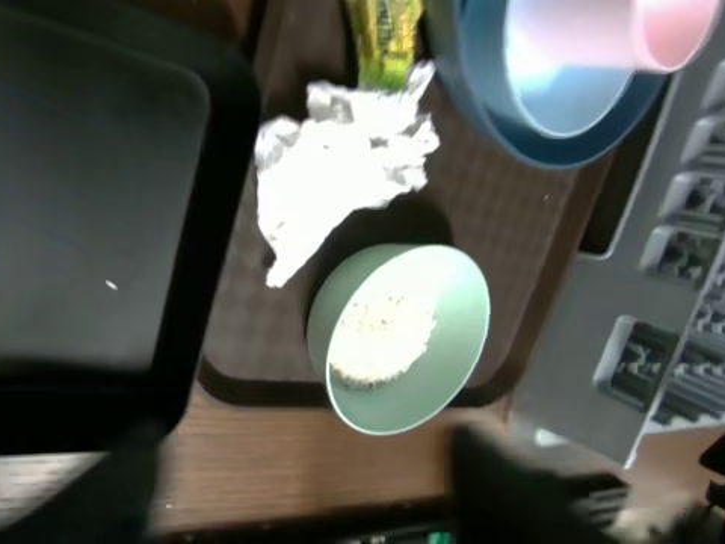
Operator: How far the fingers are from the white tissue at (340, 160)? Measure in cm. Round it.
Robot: 18cm
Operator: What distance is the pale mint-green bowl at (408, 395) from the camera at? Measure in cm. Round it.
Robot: 33cm
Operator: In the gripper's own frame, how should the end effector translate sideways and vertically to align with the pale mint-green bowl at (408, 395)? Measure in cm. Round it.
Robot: 7cm to the right, 15cm down
